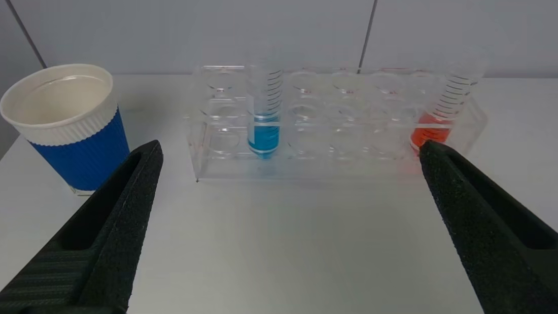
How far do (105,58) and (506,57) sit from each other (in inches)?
20.85

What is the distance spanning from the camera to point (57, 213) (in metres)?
0.29

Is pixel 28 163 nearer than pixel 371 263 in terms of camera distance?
No

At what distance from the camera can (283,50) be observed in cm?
41.6

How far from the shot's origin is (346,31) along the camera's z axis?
1.322 ft

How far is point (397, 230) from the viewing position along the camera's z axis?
291mm

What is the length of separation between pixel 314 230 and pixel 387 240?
6.2 centimetres

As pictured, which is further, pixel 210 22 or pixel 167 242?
pixel 210 22

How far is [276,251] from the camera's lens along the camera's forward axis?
272mm

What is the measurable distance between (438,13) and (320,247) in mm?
313

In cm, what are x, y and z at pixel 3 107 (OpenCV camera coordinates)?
(-20.7, -3.7, 23.5)

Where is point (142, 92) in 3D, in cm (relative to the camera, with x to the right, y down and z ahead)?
(-18.3, -8.6, 42.9)

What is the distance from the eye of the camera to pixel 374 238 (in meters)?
0.28

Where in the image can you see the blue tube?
(264, 127)

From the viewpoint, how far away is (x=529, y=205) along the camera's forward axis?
0.32m

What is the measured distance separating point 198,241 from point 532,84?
502 mm

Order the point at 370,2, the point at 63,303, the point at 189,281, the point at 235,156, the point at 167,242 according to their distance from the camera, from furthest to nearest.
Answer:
1. the point at 370,2
2. the point at 235,156
3. the point at 167,242
4. the point at 189,281
5. the point at 63,303

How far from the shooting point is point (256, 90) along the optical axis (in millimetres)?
243
